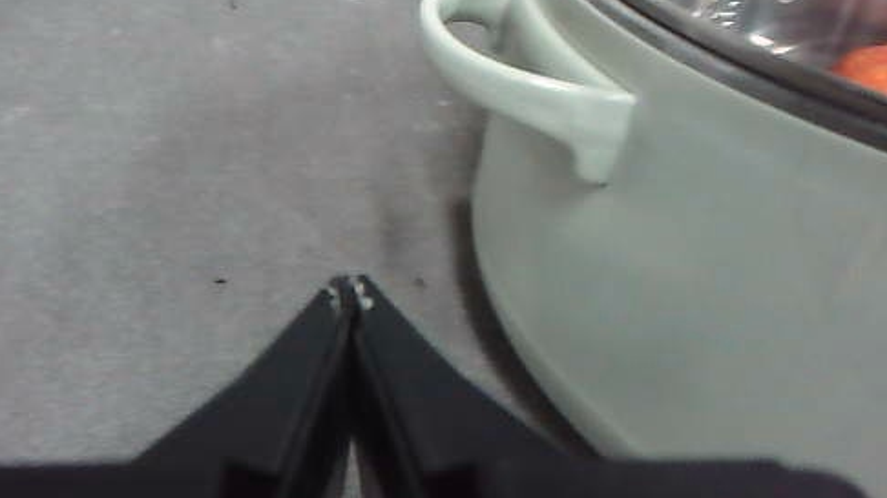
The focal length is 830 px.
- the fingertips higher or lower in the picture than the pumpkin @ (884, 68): lower
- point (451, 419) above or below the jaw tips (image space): below
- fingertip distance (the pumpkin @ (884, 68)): 19.8 cm
